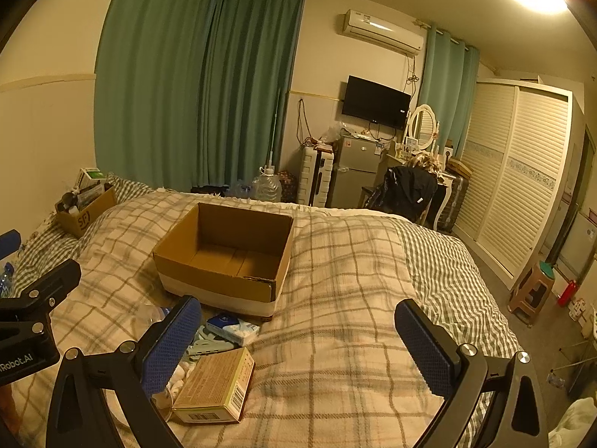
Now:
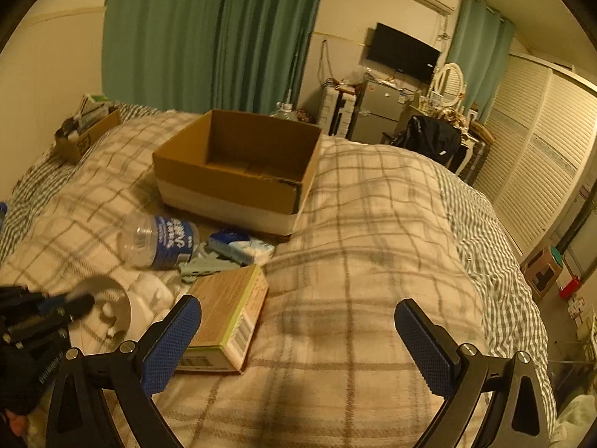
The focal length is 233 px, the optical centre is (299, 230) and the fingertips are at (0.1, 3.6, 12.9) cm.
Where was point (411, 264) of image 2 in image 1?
[368, 335]
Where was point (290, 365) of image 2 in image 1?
[270, 416]
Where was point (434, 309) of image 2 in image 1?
[382, 371]
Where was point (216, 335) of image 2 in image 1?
[221, 399]
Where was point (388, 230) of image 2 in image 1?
[352, 306]
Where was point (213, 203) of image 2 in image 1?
[206, 294]
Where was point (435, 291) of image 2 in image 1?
[385, 356]
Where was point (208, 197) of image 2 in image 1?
[203, 290]
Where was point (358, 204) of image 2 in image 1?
[328, 283]
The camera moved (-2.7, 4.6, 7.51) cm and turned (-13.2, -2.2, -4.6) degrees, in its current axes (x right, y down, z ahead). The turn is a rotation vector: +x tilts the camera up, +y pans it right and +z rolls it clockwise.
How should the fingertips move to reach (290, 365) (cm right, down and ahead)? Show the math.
Same point in image 1: (270, 416)
Lens distortion: too large to triangulate
Depth by eye ≈ 13.7 cm
Right of the camera ≈ -0.6 cm
Down from the camera ≈ 9.0 cm
Offset = (right, down, depth) - fingertips = (-0.6, 9.0, 13.7) - (0.1, 3.6, 12.9) = (-0.7, 5.4, 0.8) cm
Between the fingers? no
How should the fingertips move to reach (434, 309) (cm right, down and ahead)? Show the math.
Same point in image 1: (382, 371)
Lens distortion: too large to triangulate
Depth by eye ≈ 17.2 cm
Right of the camera ≈ 12.0 cm
Down from the camera ≈ 6.9 cm
Offset = (right, down, depth) - fingertips = (12.0, 6.9, 17.2) - (0.1, 3.6, 12.9) = (11.9, 3.3, 4.3) cm
Between the fingers? no
